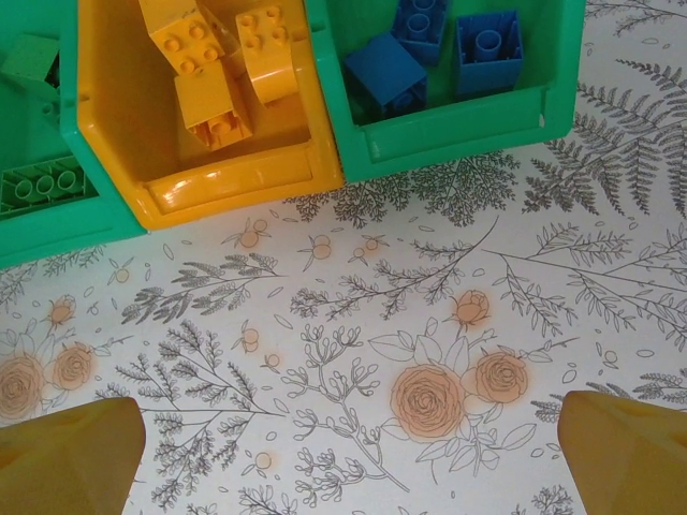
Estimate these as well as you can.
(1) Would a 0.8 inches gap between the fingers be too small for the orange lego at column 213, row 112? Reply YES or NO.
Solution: YES
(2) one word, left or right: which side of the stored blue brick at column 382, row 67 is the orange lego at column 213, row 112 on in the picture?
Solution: Left
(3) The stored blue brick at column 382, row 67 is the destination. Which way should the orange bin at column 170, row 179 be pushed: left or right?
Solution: Right
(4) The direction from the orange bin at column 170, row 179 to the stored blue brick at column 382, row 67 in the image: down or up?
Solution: Up
